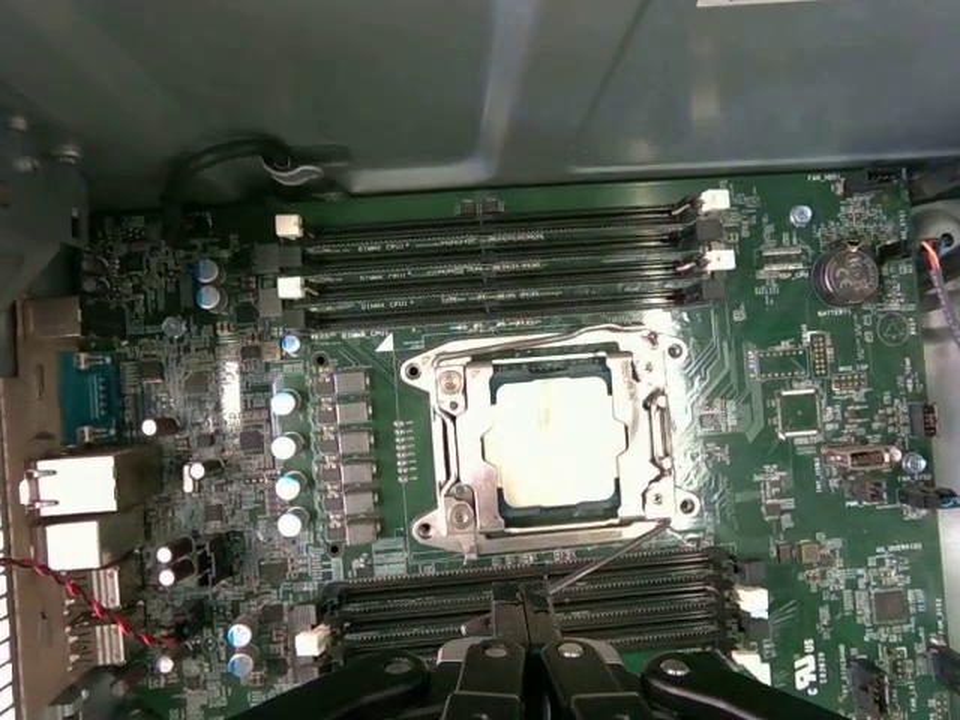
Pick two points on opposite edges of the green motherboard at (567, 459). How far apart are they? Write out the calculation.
Real size ≈ 27.9 cm
Endpoints: (165, 479), (930, 442)
Apparent size = sqrt((930 - 165)^2 + (479 - 442)^2) = 766 px
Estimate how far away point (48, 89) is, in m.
0.130
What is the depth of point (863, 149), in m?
0.207
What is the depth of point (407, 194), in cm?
21.4
